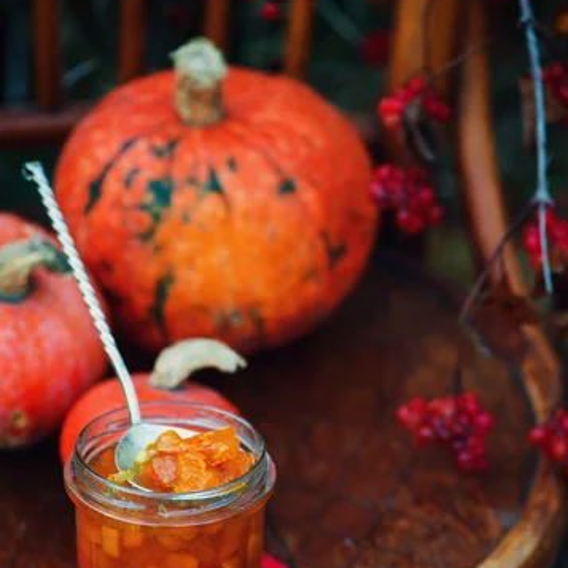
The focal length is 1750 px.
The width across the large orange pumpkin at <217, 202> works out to 6.3 in.
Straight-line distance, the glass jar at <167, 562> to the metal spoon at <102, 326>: 4.4 in.
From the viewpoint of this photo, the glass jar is 25.8 in away.
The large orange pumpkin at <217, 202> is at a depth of 33.6 in.
